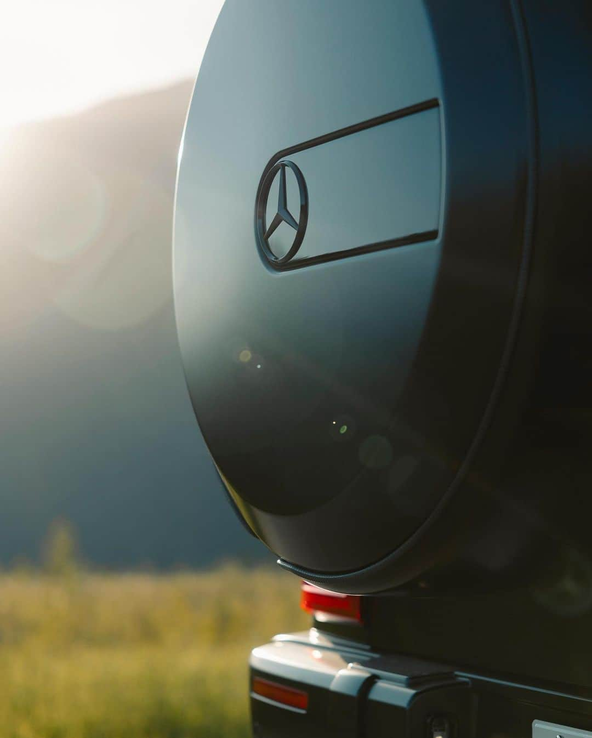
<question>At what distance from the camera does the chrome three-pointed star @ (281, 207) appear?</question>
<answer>5 feet</answer>
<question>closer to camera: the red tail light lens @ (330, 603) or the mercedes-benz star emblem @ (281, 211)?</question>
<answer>the mercedes-benz star emblem</answer>
